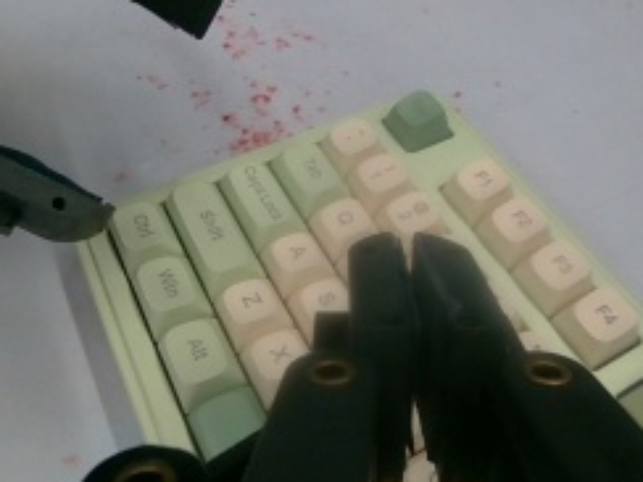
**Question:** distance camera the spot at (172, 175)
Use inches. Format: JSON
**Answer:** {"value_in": 9.0}

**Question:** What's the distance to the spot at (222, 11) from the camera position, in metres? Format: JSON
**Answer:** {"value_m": 0.301}

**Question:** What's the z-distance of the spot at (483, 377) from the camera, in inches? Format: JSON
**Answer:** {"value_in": 2.9}

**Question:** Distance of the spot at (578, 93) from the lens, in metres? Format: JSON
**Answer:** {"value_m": 0.275}

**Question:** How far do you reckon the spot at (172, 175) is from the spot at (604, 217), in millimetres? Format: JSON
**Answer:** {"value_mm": 174}

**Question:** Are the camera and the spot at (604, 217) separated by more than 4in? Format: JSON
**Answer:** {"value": true}

